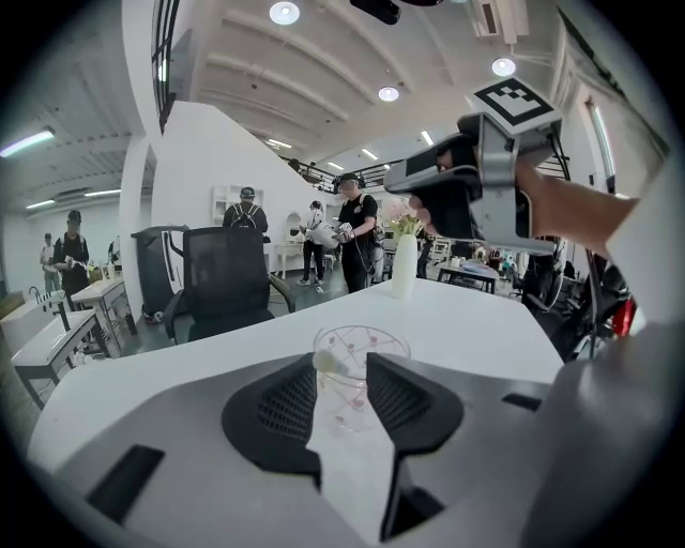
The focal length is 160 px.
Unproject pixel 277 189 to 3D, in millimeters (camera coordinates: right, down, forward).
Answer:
(-1551, -2015, 3478)

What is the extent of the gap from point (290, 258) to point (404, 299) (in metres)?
3.942

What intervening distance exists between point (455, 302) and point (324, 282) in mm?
3333

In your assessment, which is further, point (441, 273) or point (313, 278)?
point (313, 278)

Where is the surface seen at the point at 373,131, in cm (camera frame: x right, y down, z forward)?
(129.2, -609.8, 552.5)

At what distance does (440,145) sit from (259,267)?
1017 millimetres

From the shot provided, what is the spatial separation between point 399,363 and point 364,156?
10487 millimetres

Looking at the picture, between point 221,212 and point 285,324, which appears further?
point 221,212

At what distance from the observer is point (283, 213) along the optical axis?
3.727m

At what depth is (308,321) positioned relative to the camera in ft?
1.273

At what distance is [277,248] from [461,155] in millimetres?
4082

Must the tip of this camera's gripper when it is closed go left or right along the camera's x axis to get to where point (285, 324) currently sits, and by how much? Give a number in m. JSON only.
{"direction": "left", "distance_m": 0.142}

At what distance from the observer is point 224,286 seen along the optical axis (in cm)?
80.5

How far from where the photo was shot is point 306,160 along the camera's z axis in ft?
28.377

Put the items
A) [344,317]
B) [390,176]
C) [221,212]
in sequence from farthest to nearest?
[221,212]
[344,317]
[390,176]

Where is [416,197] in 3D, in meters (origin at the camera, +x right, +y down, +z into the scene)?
(0.089, -0.092, 0.174)

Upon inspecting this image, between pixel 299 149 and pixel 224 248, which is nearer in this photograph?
pixel 224 248

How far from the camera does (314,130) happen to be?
21.144 ft

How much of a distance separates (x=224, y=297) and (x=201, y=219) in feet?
9.378

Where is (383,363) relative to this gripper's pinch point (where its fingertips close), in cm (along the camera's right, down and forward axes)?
(2.3, 1.4, 0.1)

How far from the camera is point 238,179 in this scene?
2750 millimetres

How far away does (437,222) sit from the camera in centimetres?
17.1

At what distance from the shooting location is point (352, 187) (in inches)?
64.38

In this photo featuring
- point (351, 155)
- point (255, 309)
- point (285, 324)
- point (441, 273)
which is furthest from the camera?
point (351, 155)

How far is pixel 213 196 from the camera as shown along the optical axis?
8.087 ft

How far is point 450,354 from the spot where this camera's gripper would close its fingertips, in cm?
28.8

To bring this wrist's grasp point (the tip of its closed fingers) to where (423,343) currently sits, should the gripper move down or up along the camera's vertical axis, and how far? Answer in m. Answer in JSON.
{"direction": "down", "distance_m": 0.098}
